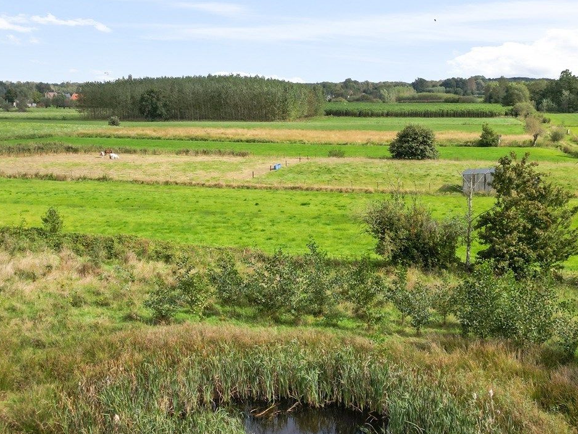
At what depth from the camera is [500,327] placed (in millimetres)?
16951

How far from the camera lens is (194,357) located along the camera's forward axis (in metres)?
13.6

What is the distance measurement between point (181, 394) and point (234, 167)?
5314cm

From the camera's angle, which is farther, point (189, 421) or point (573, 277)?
point (573, 277)

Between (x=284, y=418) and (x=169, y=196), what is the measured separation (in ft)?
112

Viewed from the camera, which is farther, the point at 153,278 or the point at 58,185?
the point at 58,185

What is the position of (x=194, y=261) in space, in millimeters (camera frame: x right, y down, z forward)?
(-3777, 1774, 25463)

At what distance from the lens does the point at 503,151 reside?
3159 inches

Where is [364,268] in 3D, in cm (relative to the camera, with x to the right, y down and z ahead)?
(224, 161, 2037)

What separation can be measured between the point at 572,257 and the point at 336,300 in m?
13.7

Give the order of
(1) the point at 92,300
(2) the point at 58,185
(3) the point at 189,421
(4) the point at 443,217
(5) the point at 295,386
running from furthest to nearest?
(2) the point at 58,185 → (4) the point at 443,217 → (1) the point at 92,300 → (5) the point at 295,386 → (3) the point at 189,421

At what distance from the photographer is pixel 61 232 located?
29.5 m

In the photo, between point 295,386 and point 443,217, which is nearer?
point 295,386

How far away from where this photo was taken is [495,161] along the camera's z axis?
69505 millimetres

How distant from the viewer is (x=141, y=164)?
6619 centimetres

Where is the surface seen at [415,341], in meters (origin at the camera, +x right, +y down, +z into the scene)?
(3.13, 3.17, 16.71)

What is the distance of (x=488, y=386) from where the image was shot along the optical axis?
41.9ft

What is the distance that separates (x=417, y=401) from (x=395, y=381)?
134cm

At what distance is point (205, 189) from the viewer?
5010 centimetres

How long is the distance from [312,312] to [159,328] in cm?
505

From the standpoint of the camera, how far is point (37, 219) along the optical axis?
115 feet

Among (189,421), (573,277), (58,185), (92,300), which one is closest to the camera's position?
(189,421)

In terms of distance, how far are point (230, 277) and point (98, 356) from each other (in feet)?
22.0
